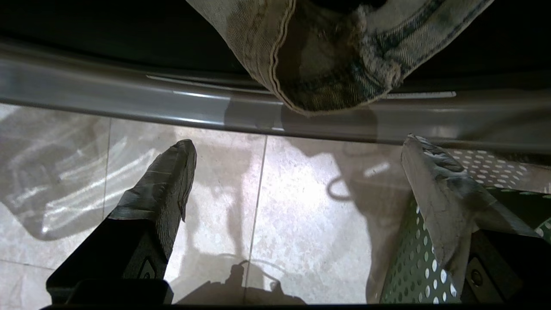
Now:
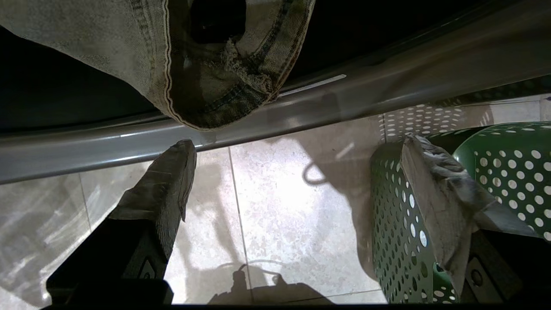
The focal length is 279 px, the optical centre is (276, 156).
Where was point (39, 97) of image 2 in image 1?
[109, 20]
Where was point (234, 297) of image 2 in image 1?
[226, 289]
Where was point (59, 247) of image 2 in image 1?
[71, 186]
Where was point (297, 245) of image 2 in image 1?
[306, 258]
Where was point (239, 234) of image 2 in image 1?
[250, 228]
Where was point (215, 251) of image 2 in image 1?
[221, 238]
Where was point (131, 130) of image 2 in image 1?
[186, 89]
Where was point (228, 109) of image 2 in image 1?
[329, 93]
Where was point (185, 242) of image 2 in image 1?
[194, 219]
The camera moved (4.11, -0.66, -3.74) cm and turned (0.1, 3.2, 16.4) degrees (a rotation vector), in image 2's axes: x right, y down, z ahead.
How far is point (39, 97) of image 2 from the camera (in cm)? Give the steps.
In image 1: (109, 20)
Lens distortion: small
Without the rotation = (109, 20) rotated by (-0.1, -3.2, -16.4) degrees = (54, 72)
Parallax in y = 72 - 97 = -25 px
Pixels from centre = 72 - 156 = -84 px
Depth = (focal length * move down - pixels from centre * move ahead) / parallax = (279 * (-0.66) - (-84) * (-3.74)) / (-25) = (-184.14 - 314.16) / (-25) = -498.3 / (-25) = 19.9 cm
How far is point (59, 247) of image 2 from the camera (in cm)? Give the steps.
In image 1: (71, 186)
Lens distortion: small
Without the rotation = (71, 186) rotated by (-0.1, -3.2, -16.4) degrees = (64, 249)
Parallax in x = 64 - 59 = 5 px, too small to triangulate
Depth: about 62.5 cm
